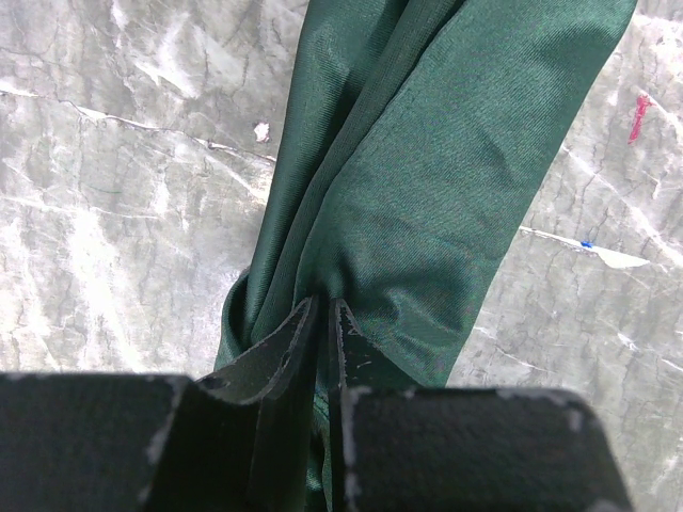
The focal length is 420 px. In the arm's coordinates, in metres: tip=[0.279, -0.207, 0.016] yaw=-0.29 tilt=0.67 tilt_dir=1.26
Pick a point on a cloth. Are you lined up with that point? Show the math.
Cloth: at (432, 109)
Going straight down, the gripper lands at: (324, 300)
Gap right in the picture ~ 0.034 m
Gap up in the picture ~ 0.067 m
Picture right, in the arm's axes = (cos(yaw), sin(yaw)) = (cos(-0.29), sin(-0.29)) = (0.958, -0.286)
Picture up, in the arm's axes = (-sin(yaw), cos(yaw)) = (0.286, 0.958)
Move = gap right * picture right + gap up * picture up = 0.034 * (0.958, -0.286) + 0.067 * (0.286, 0.958) = (0.052, 0.054) m
Goal = tip + move = (0.279, -0.207) + (0.052, 0.054) = (0.331, -0.153) m
Length of the move = sqrt(0.052**2 + 0.054**2) = 0.075 m
Lined up (within 0.02 m)? 0.075 >= 0.02, so no
